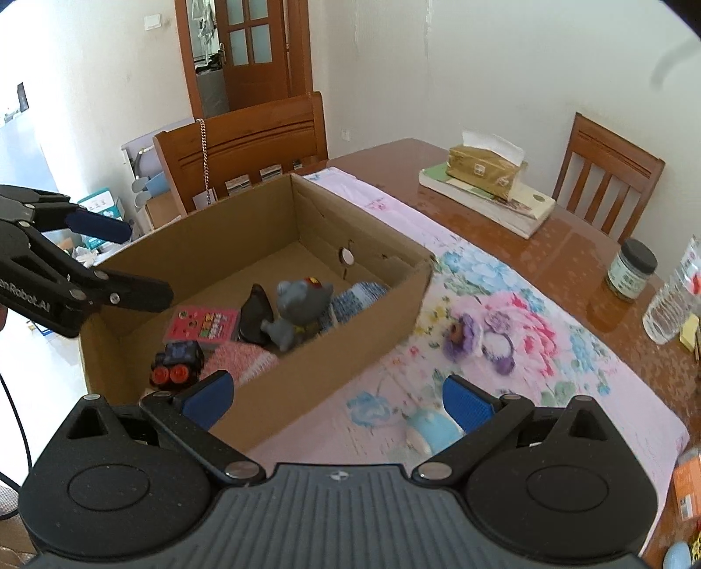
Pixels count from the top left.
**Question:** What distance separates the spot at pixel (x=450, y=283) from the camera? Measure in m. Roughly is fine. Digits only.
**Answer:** 0.39

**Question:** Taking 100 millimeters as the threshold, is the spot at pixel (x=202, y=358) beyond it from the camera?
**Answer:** Yes.

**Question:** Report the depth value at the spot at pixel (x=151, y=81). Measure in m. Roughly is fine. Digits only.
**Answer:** 1.19

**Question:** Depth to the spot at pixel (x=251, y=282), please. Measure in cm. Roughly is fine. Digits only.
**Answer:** 40

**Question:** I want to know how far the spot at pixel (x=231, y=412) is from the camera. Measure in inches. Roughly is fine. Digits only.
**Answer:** 8

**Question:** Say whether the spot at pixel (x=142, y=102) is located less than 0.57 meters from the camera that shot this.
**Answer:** No.

